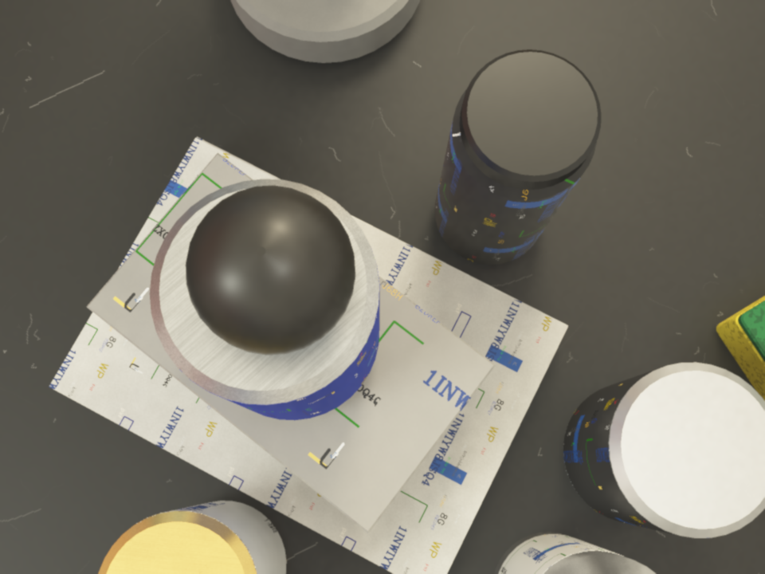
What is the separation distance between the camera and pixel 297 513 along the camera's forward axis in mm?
465

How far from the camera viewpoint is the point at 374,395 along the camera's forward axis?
40.0 centimetres

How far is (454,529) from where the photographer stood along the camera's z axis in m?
0.464

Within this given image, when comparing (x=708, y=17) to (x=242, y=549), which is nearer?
(x=242, y=549)

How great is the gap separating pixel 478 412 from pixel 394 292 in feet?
0.327

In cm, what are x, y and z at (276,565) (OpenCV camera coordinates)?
(-5.0, 13.3, 44.5)

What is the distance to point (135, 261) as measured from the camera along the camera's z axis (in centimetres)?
41.1

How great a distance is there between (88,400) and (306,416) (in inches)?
6.06

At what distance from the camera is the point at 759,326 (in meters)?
0.477

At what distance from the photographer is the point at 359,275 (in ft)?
0.978

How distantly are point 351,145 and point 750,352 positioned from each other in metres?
0.244

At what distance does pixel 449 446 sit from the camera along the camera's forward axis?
0.472 metres

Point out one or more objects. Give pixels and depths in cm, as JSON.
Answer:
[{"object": "ball", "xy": [270, 269], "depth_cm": 24.8}, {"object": "can", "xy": [672, 450], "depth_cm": 39.5}]

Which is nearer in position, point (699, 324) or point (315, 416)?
point (315, 416)

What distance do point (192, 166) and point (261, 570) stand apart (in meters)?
0.218

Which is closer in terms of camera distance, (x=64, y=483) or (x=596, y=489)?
(x=596, y=489)

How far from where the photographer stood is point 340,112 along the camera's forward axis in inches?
21.21

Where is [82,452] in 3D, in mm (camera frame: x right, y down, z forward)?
(-161, 89, 502)
